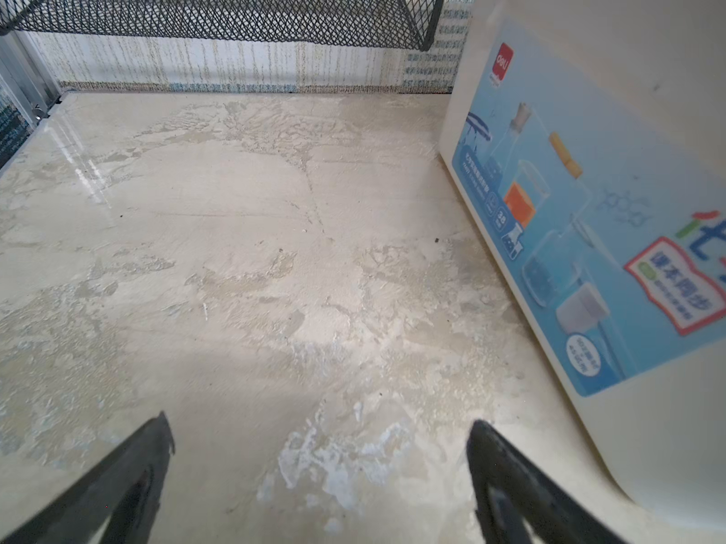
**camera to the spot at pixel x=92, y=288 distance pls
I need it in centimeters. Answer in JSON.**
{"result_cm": 17}

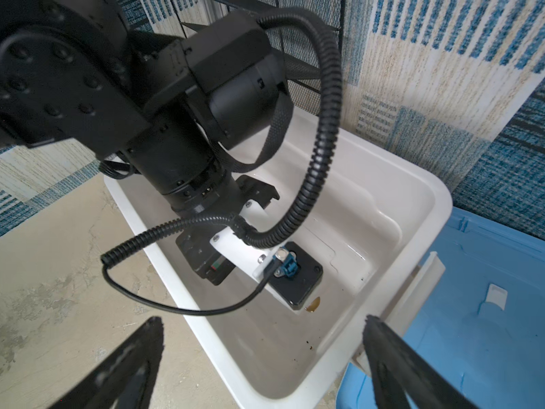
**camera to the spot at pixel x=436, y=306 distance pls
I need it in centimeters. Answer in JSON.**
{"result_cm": 31}

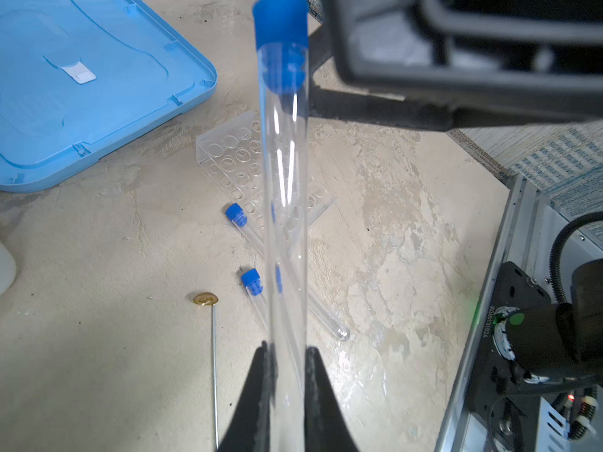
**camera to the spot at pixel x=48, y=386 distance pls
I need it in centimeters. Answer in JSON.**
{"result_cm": 16}

